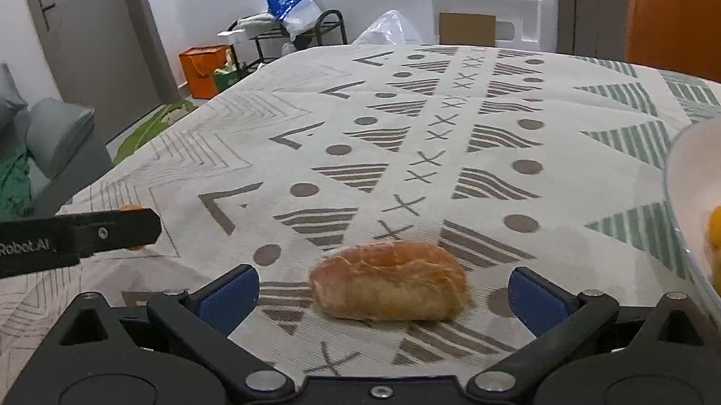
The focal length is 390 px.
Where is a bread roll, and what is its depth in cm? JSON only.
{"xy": [389, 280], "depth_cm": 16.1}
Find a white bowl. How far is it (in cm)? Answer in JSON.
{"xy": [685, 165], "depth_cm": 16.1}
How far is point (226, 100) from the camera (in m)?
0.395
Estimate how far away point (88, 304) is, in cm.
7.0
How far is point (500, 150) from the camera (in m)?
0.237
